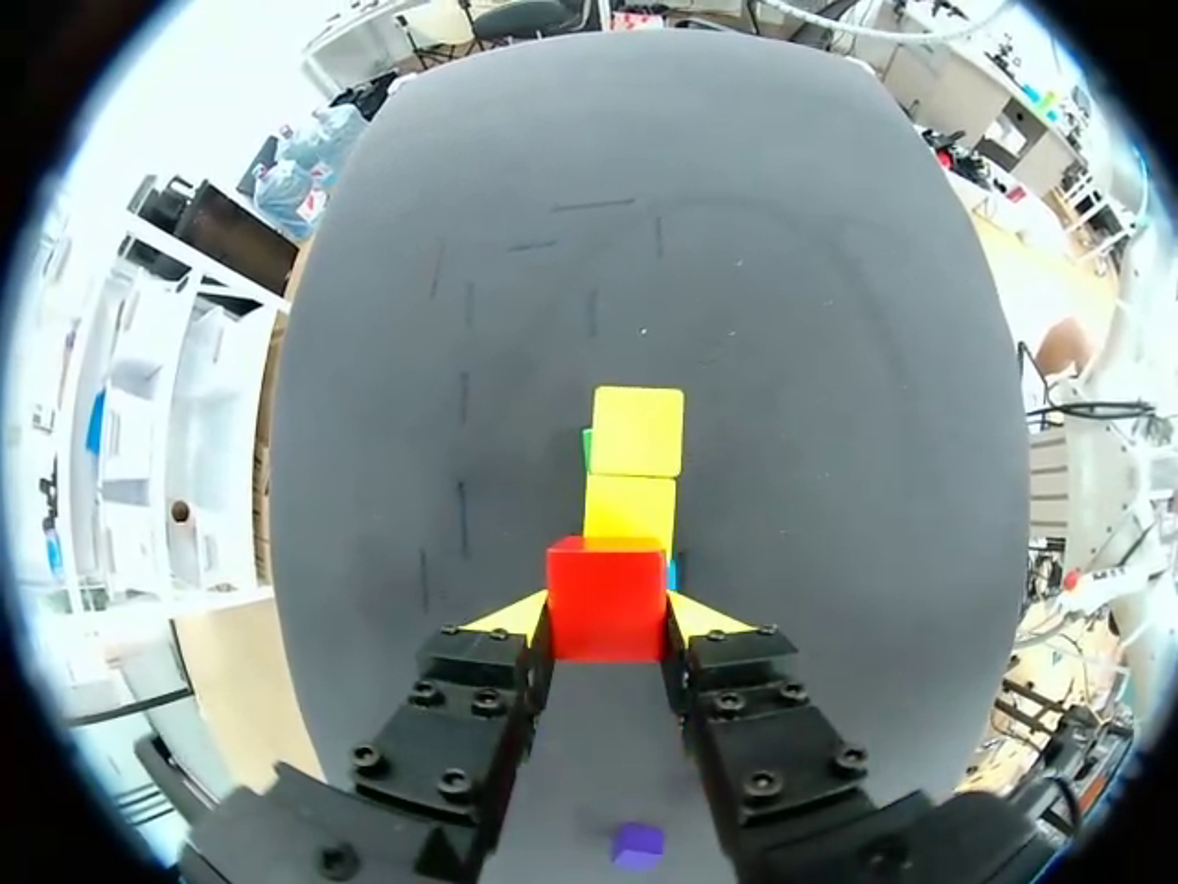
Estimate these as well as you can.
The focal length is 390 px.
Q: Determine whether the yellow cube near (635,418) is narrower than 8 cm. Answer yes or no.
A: Yes
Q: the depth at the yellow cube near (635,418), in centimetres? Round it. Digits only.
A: 13
